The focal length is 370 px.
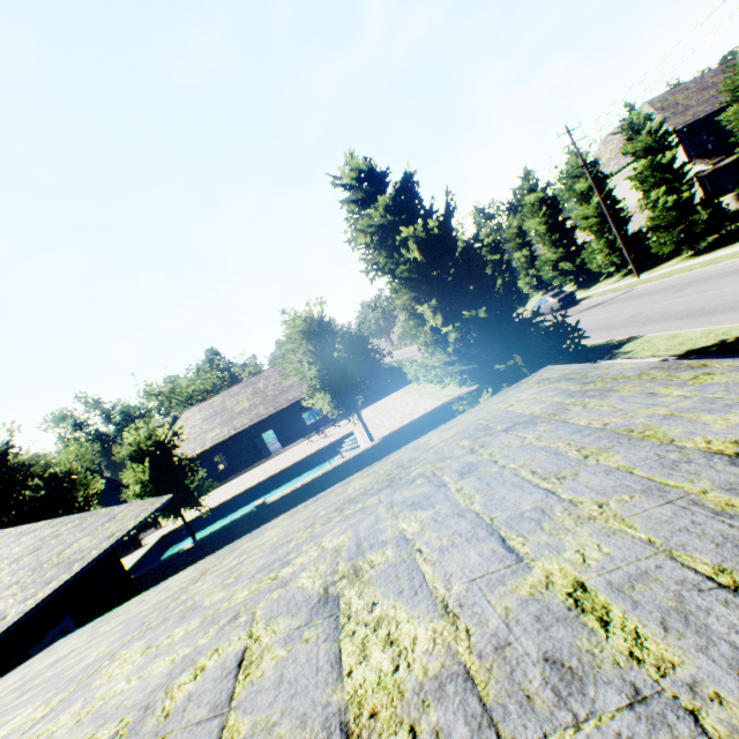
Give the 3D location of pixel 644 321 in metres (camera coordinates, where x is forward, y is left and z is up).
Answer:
(16.30, -12.15, 2.11)

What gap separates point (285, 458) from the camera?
29062 millimetres

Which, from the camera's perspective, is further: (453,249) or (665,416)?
(453,249)

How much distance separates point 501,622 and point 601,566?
0.41 metres

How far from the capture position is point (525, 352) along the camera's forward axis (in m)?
10.2

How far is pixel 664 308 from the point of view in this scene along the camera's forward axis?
54.5 feet

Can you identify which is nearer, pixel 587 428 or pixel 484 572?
pixel 484 572

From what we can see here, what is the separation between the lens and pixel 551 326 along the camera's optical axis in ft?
38.0

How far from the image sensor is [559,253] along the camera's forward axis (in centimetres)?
3456

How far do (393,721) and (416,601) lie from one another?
1.42 ft

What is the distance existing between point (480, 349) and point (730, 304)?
394 inches

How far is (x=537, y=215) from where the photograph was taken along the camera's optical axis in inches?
1361

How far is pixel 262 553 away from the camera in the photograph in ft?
9.75

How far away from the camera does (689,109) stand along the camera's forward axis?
29906mm

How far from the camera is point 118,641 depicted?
8.54ft

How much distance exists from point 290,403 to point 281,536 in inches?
1288

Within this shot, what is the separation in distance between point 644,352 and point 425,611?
14574mm

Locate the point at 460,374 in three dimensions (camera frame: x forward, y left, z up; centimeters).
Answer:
(1150, -282, -16)

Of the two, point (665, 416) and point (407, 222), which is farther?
point (407, 222)

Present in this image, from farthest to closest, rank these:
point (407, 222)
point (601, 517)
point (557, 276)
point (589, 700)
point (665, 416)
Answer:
1. point (557, 276)
2. point (407, 222)
3. point (665, 416)
4. point (601, 517)
5. point (589, 700)

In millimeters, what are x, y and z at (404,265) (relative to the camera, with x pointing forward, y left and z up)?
(11672, -1112, 3301)

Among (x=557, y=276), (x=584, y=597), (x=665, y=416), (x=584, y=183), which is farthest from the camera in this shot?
(x=557, y=276)

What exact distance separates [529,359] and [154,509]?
10546 mm
